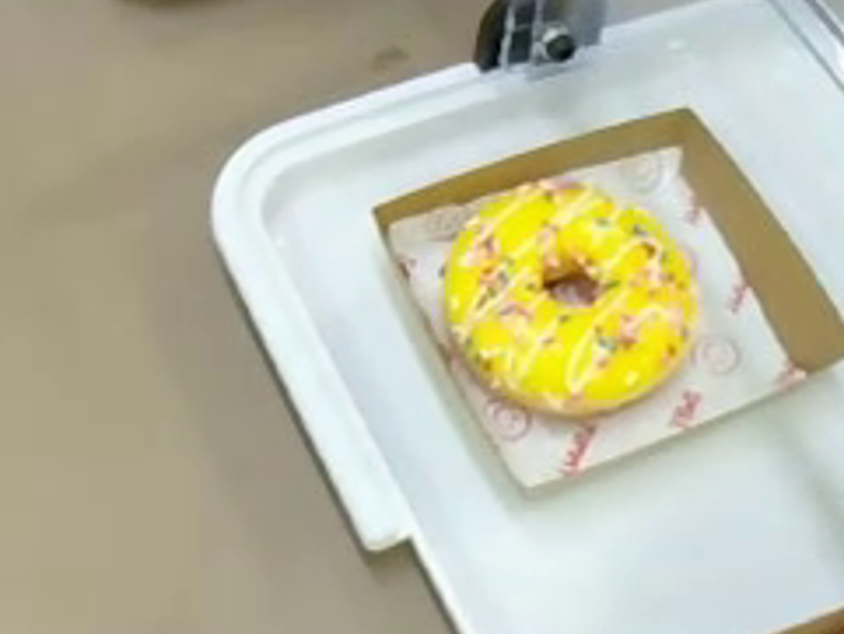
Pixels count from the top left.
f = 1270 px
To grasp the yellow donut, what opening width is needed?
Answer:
Somewhere near 92 millimeters.
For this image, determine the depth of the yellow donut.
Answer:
Roughly 463 millimeters from the viewpoint.
